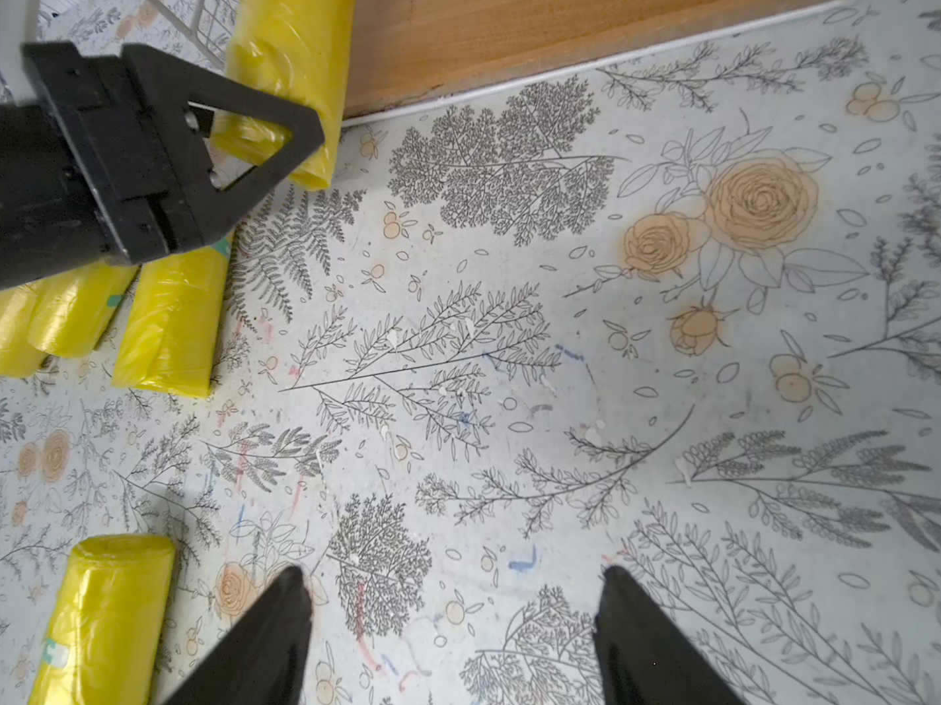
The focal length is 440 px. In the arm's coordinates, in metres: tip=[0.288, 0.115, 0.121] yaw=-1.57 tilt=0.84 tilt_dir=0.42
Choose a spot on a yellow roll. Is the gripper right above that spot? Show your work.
Yellow roll: at (299, 24)
Spot straight below the gripper: (557, 536)
Offset right in the image ≈ -0.099 m
Offset up in the image ≈ 0.222 m
Image right, in the arm's axes = (cos(yaw), sin(yaw)) = (cos(-1.57), sin(-1.57)) = (0.001, -1.000)
Image up, in the arm's axes = (-sin(yaw), cos(yaw)) = (1.000, 0.001)
Move = offset right × image right + offset up × image up = -0.099 × (0.001, -1.000) + 0.222 × (1.000, 0.001) = (0.222, 0.099) m
Target = tip + move = (0.288, 0.115) + (0.222, 0.099) = (0.510, 0.214) m
Distance to move = √(0.222² + 0.099²) = 0.243 m
Lined up (within 0.02 m)? 0.243 ≥ 0.02, so no
